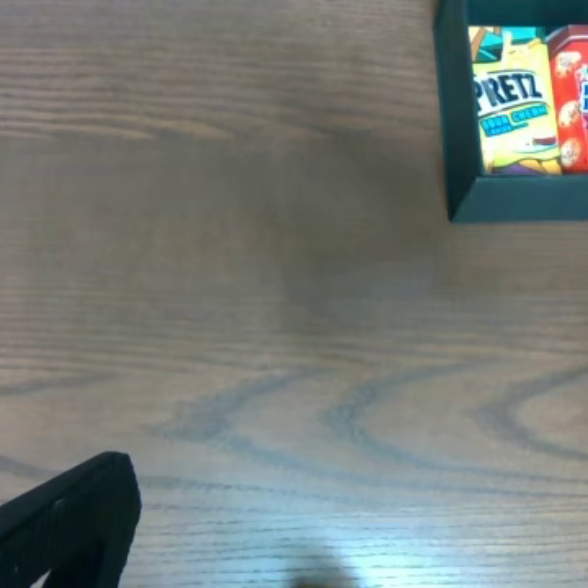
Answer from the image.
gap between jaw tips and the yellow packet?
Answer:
around 39.8 centimetres
